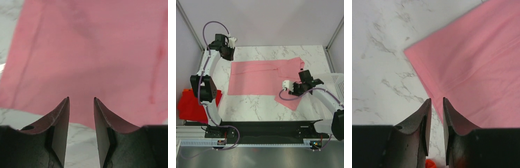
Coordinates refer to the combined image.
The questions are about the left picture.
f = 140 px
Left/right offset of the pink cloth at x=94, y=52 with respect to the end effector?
right 0.8 inches
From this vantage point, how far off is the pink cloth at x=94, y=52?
~8.5 inches
